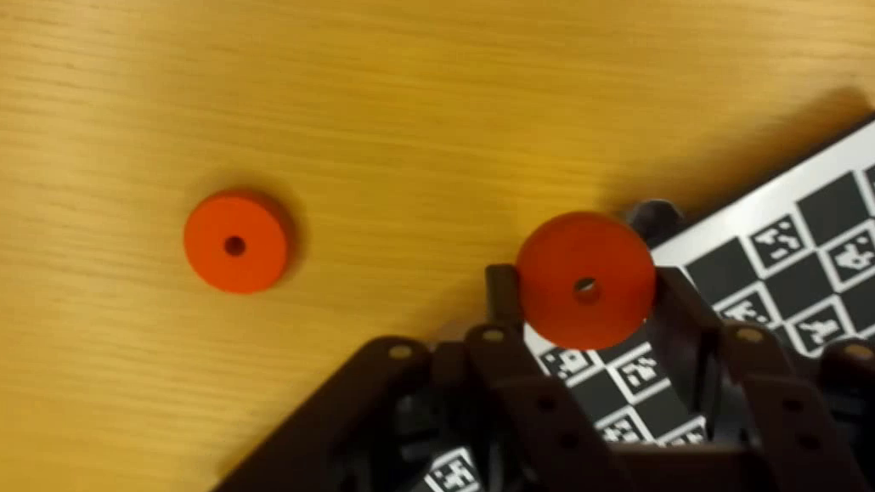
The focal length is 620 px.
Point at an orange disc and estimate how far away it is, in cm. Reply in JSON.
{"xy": [584, 265], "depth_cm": 15.6}
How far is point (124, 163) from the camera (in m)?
0.214
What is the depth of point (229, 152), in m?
0.213
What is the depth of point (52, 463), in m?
0.250
